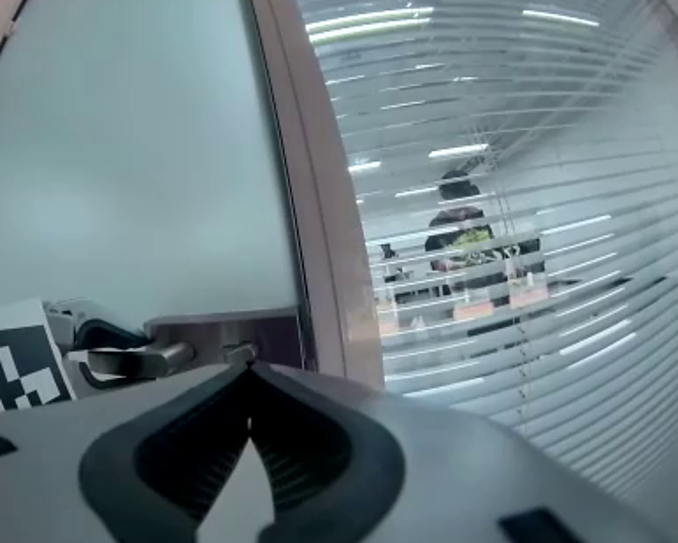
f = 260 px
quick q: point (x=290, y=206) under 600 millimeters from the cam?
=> Yes.
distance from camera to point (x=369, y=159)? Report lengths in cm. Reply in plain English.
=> Point (x=369, y=159) lies at roughly 25.1 centimeters from the camera.
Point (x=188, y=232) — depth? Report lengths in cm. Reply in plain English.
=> From where the picture was taken, point (x=188, y=232) is about 25.9 centimeters away.
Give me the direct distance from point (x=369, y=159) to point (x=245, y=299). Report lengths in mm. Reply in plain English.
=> Point (x=245, y=299) lies at a distance from point (x=369, y=159) of about 188 millimeters.
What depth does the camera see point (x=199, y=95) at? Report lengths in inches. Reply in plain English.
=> Along the camera's viewing axis, point (x=199, y=95) is 10.2 inches out.
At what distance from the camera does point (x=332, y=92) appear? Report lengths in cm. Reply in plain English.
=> Point (x=332, y=92) appears at a camera distance of 24.7 centimeters.
